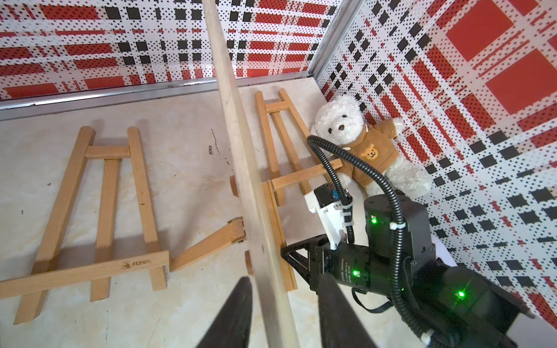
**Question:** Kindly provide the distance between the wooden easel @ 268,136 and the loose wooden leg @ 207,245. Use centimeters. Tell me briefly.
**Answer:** distance from the wooden easel @ 268,136 to the loose wooden leg @ 207,245 is roughly 26.3 cm

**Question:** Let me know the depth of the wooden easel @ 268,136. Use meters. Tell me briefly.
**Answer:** Looking through the camera, the wooden easel @ 268,136 is about 0.504 m away.

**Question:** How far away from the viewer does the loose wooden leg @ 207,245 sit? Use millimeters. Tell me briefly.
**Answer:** The loose wooden leg @ 207,245 has a depth from the camera of 346 mm.

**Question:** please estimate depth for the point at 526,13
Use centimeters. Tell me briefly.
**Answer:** Seen from the camera, the point at 526,13 lies at a depth of 30.6 cm.

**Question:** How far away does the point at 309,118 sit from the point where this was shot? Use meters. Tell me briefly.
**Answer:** Relative to the camera, the point at 309,118 sits at a depth of 0.603 m.

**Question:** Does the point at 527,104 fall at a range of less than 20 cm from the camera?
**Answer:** No.

